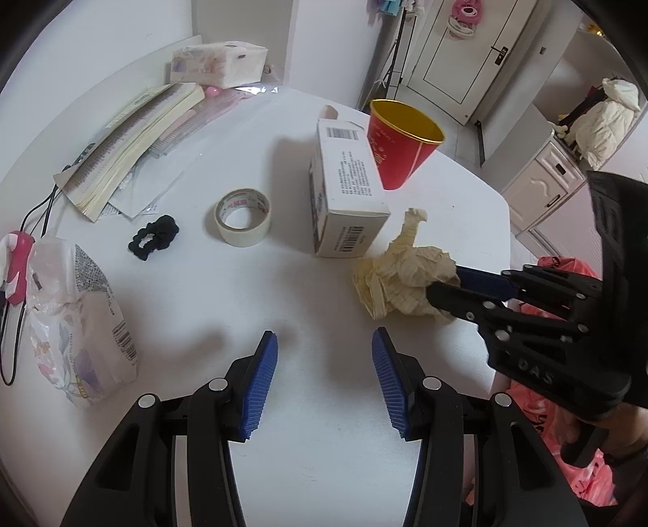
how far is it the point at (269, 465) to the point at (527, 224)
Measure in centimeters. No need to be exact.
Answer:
Roughly 181 cm
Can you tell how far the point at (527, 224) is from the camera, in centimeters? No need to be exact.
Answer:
Roughly 119 cm
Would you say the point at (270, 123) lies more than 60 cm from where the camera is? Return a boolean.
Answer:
False
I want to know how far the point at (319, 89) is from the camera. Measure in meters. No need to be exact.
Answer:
Roughly 0.81 m
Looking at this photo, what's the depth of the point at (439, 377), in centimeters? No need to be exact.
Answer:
Roughly 18 cm
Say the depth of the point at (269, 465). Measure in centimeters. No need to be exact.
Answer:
Roughly 14 cm
